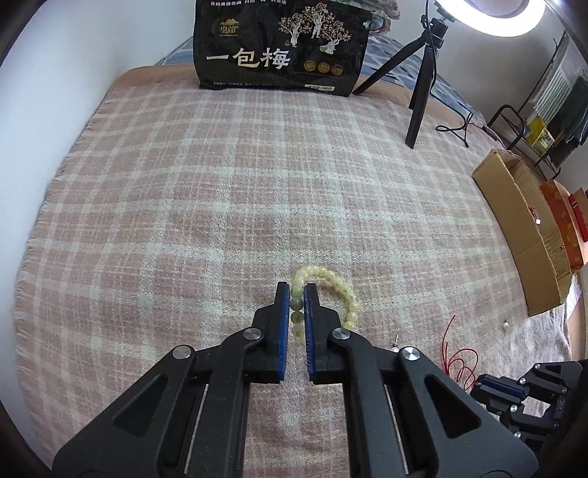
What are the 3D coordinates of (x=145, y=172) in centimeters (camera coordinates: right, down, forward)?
(-14.2, -5.6, 17.6)

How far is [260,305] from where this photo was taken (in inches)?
5.69

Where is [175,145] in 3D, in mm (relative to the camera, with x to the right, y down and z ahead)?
(-123, -89, 197)

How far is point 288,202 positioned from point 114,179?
176 millimetres

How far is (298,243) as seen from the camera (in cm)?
17.1

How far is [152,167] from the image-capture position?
7.09 inches

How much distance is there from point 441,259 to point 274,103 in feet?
0.868

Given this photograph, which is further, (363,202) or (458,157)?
(458,157)

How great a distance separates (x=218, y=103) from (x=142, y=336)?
0.265m

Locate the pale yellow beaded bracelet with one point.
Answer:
(331, 287)

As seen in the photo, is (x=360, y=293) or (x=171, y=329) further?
(x=360, y=293)

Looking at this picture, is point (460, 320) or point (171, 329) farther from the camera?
point (460, 320)

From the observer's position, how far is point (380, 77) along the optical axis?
0.281 meters

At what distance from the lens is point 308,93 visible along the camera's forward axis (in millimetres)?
280

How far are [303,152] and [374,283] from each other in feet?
0.461

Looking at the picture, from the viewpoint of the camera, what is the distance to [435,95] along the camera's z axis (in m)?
0.470

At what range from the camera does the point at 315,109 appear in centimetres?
26.3

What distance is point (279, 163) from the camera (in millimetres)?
206
